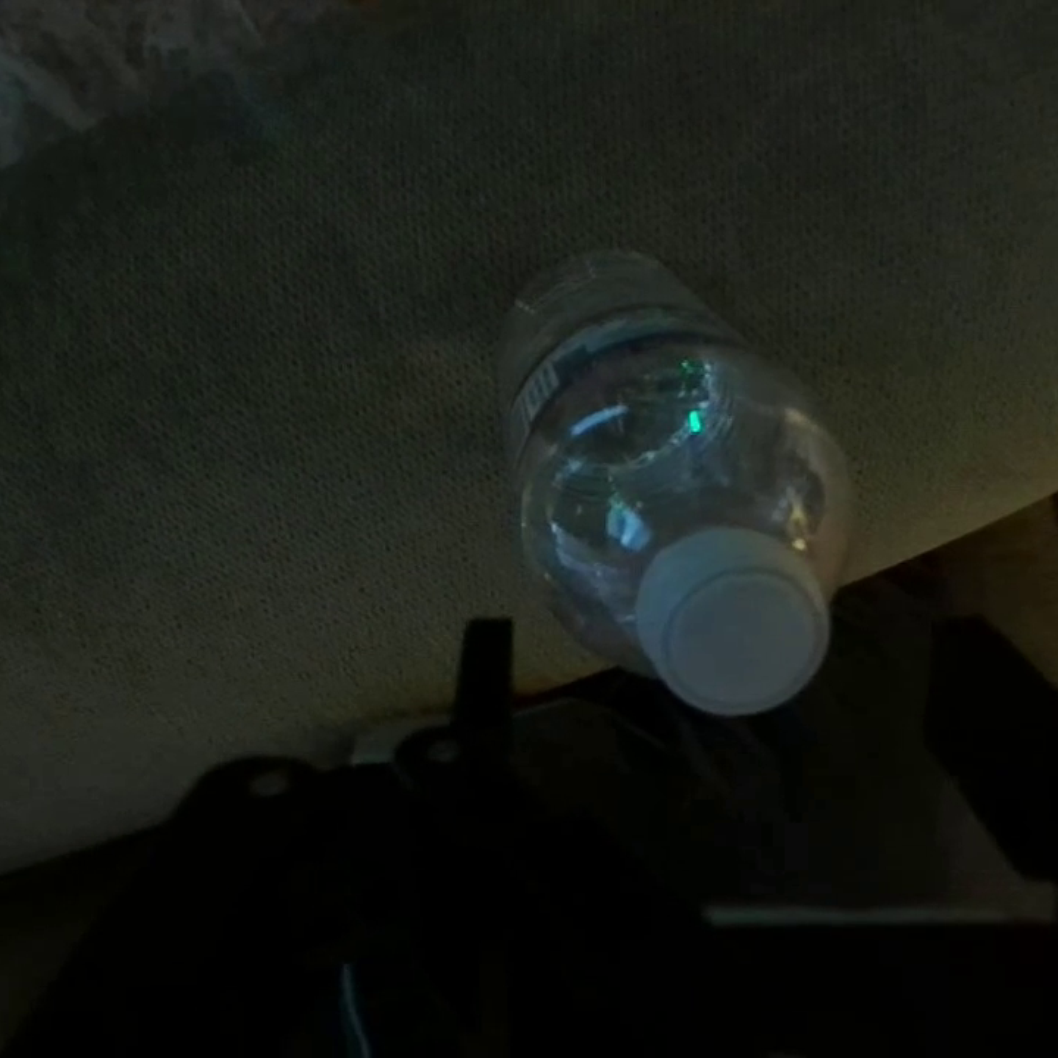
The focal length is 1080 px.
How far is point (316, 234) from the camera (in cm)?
34.5
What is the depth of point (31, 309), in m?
0.356
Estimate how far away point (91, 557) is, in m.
0.375
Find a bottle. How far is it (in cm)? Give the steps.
Pixel: (679, 465)
Opposite edges: (557, 612), (772, 365)
Size in the image = sqrt((772 - 557)**2 + (612 - 365)**2) = 327 px
Real size ~ 6.2 cm
Depth = focal length * real size / size in the image = 1080 * 6.2 / 327 = 20.5 cm
